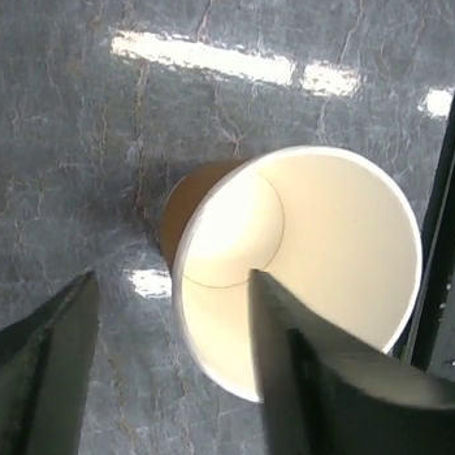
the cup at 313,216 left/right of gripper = Right.
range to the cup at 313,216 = 0.21 m.
